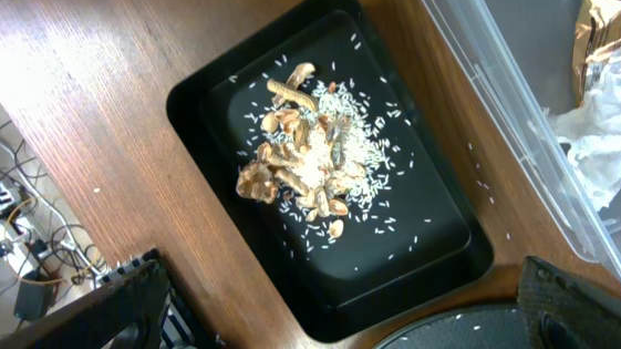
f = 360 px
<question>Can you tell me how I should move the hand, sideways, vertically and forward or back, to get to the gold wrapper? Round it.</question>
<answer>That's 8 in to the right, 1 in up and 8 in forward.</answer>
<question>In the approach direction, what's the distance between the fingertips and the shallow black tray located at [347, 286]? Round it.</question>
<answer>8 in in the pointing direction.</answer>
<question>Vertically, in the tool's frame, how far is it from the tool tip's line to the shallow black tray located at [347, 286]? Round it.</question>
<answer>Shift 8 in down to line up.</answer>
